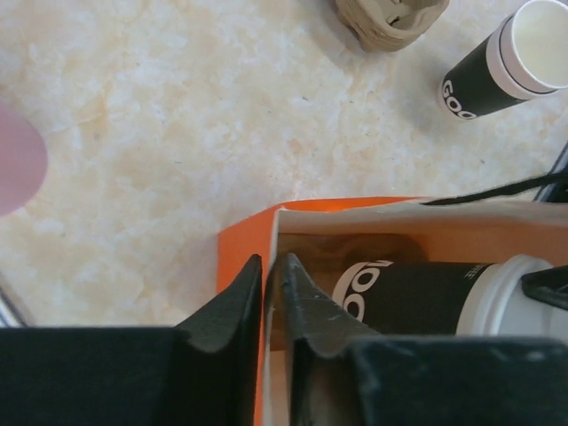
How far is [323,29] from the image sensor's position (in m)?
0.447

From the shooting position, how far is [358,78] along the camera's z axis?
0.451 metres

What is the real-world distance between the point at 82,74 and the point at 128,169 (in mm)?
106

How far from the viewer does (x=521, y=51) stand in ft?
1.176

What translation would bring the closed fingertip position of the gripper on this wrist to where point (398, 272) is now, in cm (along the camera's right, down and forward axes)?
(7.4, 1.6, 8.4)

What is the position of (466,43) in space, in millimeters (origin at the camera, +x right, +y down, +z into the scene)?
(234, -218, 495)

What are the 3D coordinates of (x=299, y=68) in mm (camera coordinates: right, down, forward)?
(17, -163, 434)

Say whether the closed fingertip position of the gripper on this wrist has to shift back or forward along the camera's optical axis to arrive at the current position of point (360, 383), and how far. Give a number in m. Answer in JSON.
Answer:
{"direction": "back", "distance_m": 0.118}

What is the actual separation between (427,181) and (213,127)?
25.6cm

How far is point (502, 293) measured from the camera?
0.171m

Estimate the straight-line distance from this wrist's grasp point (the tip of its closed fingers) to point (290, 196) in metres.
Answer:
0.269

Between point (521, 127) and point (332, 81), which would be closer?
point (332, 81)

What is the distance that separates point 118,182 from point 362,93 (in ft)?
0.946

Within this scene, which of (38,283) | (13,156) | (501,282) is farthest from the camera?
(38,283)

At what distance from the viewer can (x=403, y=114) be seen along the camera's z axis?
1.511 feet

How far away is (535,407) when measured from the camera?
0.097 feet

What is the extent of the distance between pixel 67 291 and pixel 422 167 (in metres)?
0.403

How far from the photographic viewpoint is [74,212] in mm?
360

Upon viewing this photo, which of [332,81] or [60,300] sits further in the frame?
[332,81]

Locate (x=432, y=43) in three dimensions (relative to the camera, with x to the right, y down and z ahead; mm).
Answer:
(186, -212, 482)

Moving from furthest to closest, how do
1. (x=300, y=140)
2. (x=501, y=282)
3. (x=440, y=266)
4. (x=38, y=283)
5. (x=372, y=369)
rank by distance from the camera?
(x=300, y=140), (x=38, y=283), (x=440, y=266), (x=501, y=282), (x=372, y=369)

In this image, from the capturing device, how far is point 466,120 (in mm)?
482

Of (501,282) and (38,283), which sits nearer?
(501,282)

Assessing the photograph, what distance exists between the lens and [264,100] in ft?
1.377

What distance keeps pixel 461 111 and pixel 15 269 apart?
1.638 ft

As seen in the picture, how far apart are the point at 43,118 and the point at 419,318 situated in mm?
375

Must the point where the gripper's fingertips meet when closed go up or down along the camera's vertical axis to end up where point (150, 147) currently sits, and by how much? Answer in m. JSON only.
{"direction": "up", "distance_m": 0.086}
